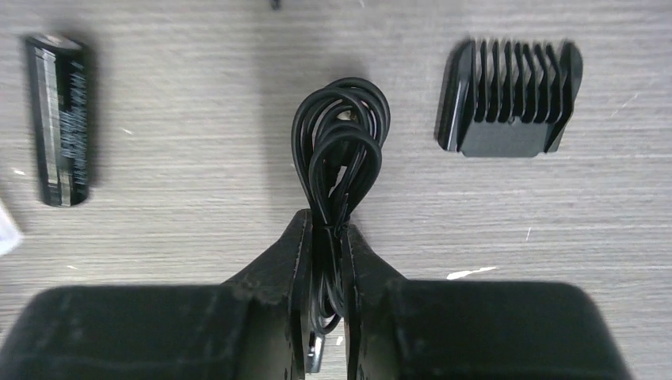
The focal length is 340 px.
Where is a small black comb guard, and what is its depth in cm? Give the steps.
Position in the image: (512, 89)
Edge pixels: (443, 97), (573, 99)
Size in pixels = sqrt((573 - 443)^2 + (99 - 97)^2) = 130 px
True size ≈ 4.8 cm
Distance from the camera = focal length * true size / size in pixels = 340 * 4.8 / 130 = 12.6 cm
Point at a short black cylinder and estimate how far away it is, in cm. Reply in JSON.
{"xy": [55, 53], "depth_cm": 11.4}
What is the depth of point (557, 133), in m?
0.136
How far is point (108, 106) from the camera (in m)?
0.138
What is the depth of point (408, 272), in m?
0.187
